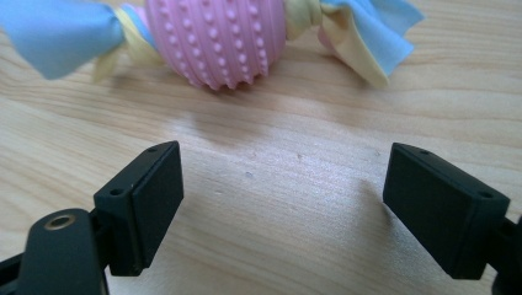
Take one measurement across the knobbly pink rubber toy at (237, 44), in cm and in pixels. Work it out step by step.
True span ≈ 4.8 cm
Endpoints: (156, 44), (283, 44)
Span in the image = 283 - 156 = 127 px
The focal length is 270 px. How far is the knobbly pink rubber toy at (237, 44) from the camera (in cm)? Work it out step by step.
Depth = focal length * true span / span in the image = 270 * 4.8 / 127 = 10.2 cm
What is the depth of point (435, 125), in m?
0.118
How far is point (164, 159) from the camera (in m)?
0.074
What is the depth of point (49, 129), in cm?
12.1
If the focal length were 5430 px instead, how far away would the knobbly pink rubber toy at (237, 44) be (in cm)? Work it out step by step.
Depth = focal length * true span / span in the image = 5430 * 4.8 / 127 = 205.2 cm
